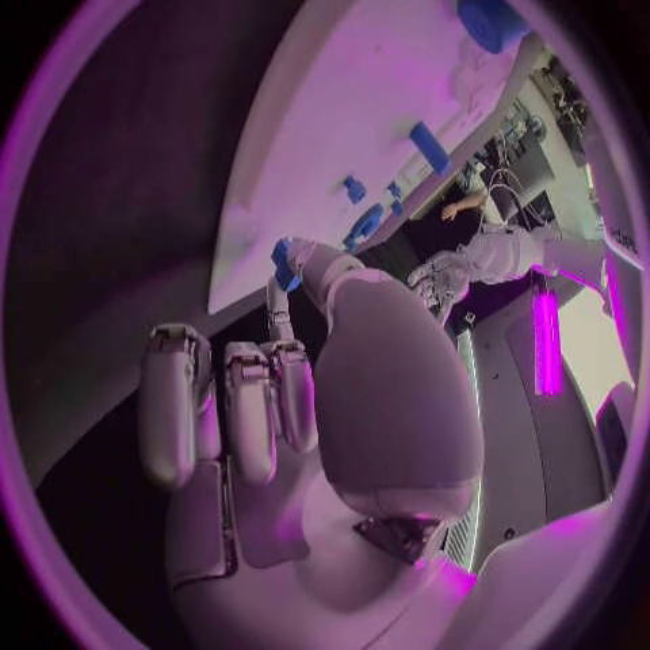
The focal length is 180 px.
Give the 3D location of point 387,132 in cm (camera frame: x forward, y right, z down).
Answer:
(8.8, 4.4, -10.0)

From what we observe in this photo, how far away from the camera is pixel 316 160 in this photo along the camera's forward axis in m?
0.08

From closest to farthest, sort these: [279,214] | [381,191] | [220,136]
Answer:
1. [220,136]
2. [279,214]
3. [381,191]

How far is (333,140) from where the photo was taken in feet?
0.24

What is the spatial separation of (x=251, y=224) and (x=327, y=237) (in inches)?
5.60

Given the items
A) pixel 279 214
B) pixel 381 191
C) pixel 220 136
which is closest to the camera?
pixel 220 136

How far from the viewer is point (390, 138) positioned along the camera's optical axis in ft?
0.32

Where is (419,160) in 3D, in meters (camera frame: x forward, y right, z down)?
(0.175, 0.125, -0.166)

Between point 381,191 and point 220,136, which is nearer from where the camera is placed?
point 220,136

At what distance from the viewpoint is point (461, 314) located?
7.117 ft

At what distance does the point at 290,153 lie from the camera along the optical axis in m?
0.07

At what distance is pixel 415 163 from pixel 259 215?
21.1cm

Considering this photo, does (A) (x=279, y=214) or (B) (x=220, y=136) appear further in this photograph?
(A) (x=279, y=214)

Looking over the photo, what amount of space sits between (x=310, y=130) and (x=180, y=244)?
0.259 feet

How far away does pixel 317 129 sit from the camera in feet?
0.20

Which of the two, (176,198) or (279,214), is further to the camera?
(279,214)

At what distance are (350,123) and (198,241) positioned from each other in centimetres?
9.5

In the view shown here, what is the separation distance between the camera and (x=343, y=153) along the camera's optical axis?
0.283 ft

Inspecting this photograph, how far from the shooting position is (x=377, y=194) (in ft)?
0.70

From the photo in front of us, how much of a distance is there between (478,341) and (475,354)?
0.674 ft

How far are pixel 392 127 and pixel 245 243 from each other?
0.11 meters

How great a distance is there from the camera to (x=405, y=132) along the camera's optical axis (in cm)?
9.7

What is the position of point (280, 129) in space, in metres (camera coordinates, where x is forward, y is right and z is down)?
(0.051, -0.014, -0.057)
